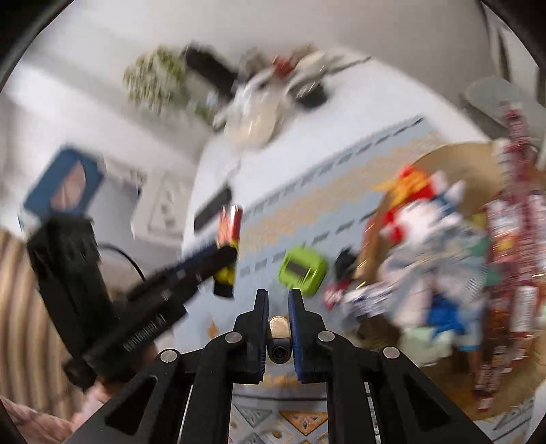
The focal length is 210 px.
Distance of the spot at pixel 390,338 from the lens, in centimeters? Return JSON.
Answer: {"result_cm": 15.6}
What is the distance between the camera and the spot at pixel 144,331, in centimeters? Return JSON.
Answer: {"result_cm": 8.8}
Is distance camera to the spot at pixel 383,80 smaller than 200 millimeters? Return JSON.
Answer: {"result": false}
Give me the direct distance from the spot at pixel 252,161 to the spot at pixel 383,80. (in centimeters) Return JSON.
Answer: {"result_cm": 40.3}
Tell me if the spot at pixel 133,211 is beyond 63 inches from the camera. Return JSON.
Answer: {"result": false}
